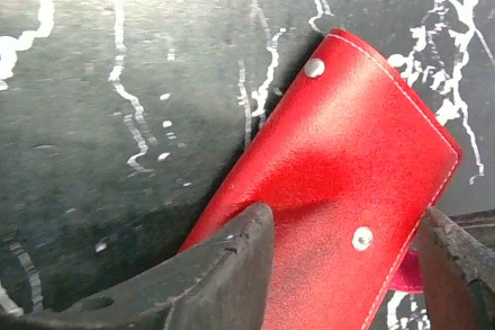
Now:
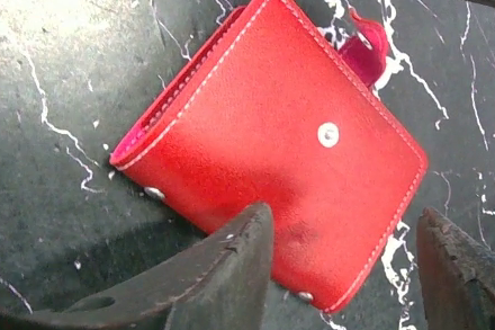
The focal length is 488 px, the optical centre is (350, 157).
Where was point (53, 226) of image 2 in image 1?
[88, 198]
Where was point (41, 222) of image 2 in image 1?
[77, 190]
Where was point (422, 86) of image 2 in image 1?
[469, 138]
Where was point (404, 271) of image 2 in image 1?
[404, 321]
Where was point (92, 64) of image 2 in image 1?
[181, 32]
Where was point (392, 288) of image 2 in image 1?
out of view
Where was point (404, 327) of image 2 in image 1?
out of view
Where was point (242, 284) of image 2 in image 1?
on the gripper
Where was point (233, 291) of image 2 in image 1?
on the gripper
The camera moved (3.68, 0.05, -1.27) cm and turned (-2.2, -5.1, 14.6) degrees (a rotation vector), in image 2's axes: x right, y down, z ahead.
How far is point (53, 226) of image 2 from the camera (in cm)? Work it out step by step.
Match in image 1: (88, 198)
Lens distortion: small
Corrected for the turn = (88, 198) rotated by (2.2, 5.1, -14.6) degrees = (158, 234)
Shift in x = 158 - 53 = 105 px
Pixels from centre = 158 - 350 = -192 px
Depth = (focal length * move right - pixels from centre * move ahead) / shift = (488 * 3.68 - (-192) * (-1.27)) / 105 = (1795.84 - 243.84) / 105 = 1552 / 105 = 14.8 cm
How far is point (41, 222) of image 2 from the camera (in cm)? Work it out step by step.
Match in image 1: (77, 190)
Lens distortion: small
Corrected for the turn = (77, 190) rotated by (2.2, 5.1, -14.6) degrees = (146, 230)
Shift in x = 146 - 41 = 105 px
Pixels from centre = 146 - 350 = -204 px
Depth = (focal length * move right - pixels from centre * move ahead) / shift = (488 * 3.68 - (-204) * (-1.27)) / 105 = (1795.84 - 259.08) / 105 = 1536.76 / 105 = 14.6 cm
